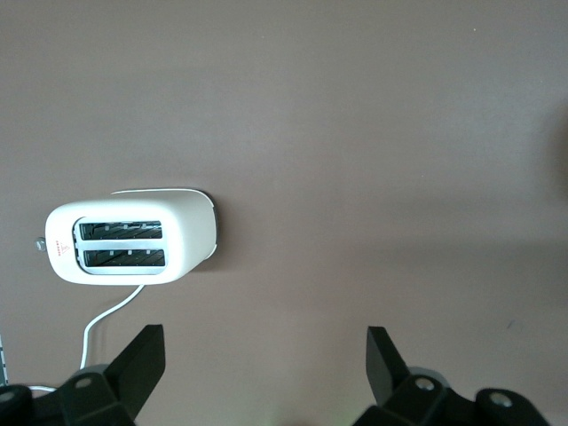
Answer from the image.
**I'd like the distance from the camera to the spot at 143,349.
1: 3.9 centimeters
2: 8.6 centimeters
3: 5.8 centimeters
4: 12.8 centimeters**
4

**If you measured from the camera, would the spot at 359,125 or the spot at 67,339 be closer?
1: the spot at 359,125
2: the spot at 67,339**
1

**i need the depth for the spot at 80,311
1: 71.0 centimeters
2: 25.3 centimeters
3: 42.4 centimeters**
1

**Work out whether the spot at 498,252 or the spot at 180,390 is the more distant one.
1: the spot at 180,390
2: the spot at 498,252**
1

**What's the distance from my viewpoint to the spot at 297,269?
1: 36.1 centimeters
2: 64.7 centimeters**
2

**I want to know how far the spot at 67,339 is from the spot at 297,269.
1: 29.1 centimeters
2: 51.8 centimeters**
2

**Find the distance between the spot at 143,349 and the spot at 80,311.
1: 15.9 centimeters
2: 70.8 centimeters
3: 149.3 centimeters
4: 33.6 centimeters**
2

**Measure the straight-line distance from the spot at 498,252 to the spot at 359,125.
1: 33.2 centimeters
2: 59.1 centimeters**
1

